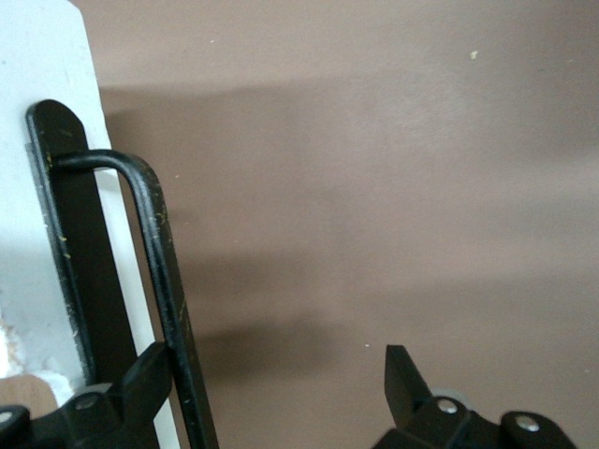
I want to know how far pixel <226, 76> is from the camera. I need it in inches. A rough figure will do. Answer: 11 inches
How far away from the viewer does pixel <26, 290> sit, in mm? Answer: 138 millimeters
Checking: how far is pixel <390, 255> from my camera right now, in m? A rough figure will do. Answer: 0.29 meters
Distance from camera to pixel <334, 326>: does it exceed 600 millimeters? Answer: no
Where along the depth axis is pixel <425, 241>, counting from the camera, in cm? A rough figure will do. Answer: 28 centimeters
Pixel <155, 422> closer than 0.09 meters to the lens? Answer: no
